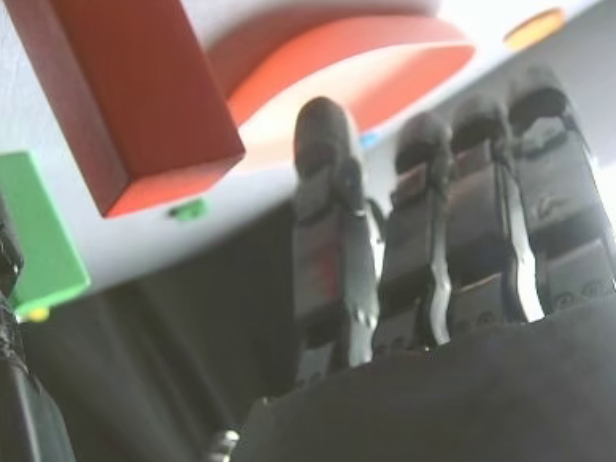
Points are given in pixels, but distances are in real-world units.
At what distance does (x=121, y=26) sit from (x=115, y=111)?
20mm

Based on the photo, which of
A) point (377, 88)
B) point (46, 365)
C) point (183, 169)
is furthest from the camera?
point (46, 365)

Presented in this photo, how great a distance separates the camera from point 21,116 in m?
0.205

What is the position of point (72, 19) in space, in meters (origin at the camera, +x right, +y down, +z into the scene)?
(-0.047, -0.042, 0.117)

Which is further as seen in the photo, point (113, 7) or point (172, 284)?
point (172, 284)

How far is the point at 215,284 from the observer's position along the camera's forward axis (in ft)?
2.805

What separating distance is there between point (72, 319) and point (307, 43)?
0.664 meters

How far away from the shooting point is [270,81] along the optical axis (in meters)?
0.215

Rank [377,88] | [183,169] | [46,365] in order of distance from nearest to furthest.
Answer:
[183,169] → [377,88] → [46,365]

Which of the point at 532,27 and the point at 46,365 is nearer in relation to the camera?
the point at 532,27

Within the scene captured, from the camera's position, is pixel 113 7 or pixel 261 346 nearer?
pixel 113 7

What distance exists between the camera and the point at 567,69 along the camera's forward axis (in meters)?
0.398

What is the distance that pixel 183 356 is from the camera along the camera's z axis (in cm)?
80.7

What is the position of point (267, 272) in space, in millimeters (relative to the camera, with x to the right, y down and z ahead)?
(-62, 65, 835)

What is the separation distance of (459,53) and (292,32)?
99mm

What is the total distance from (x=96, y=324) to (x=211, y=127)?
71.9cm

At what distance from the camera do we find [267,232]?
0.793m

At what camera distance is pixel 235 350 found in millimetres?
838

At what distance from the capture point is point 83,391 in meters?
0.742

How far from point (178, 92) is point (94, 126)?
1.9 cm

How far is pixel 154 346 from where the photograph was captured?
79.5 cm

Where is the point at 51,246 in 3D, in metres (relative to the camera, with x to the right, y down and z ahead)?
(-0.101, 0.007, 0.227)

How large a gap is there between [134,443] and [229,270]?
0.286 m
